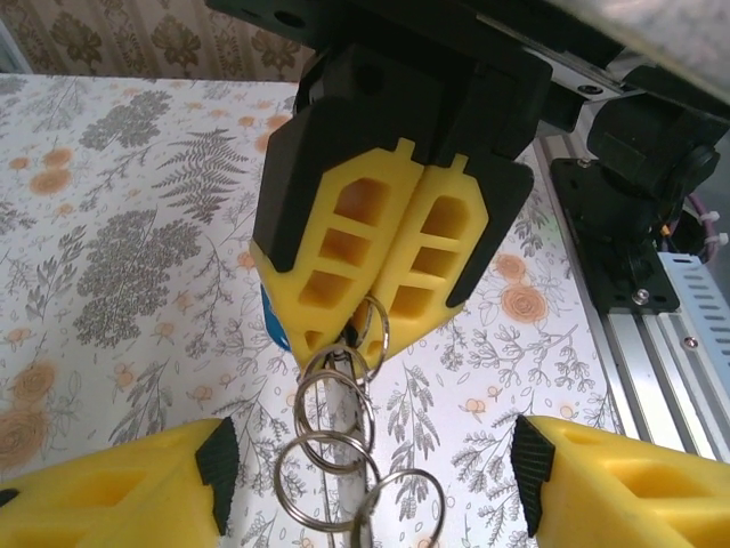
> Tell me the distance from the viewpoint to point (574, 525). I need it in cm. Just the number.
7
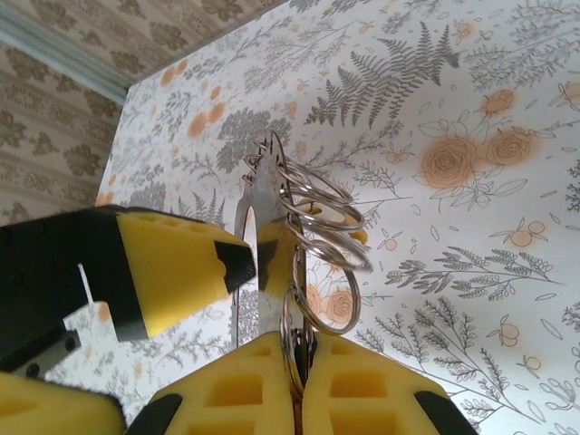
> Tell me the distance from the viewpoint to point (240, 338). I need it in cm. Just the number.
35
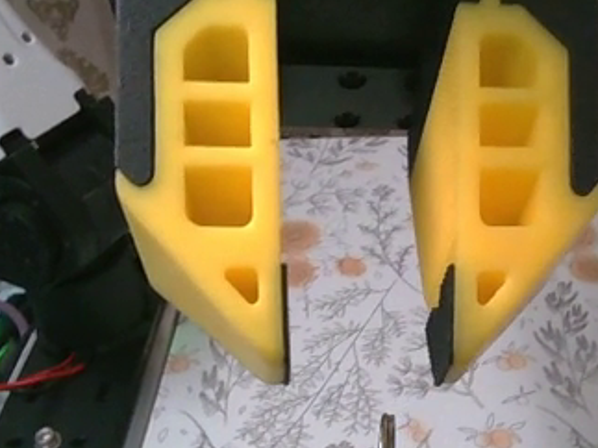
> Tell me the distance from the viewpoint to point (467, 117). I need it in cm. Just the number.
12
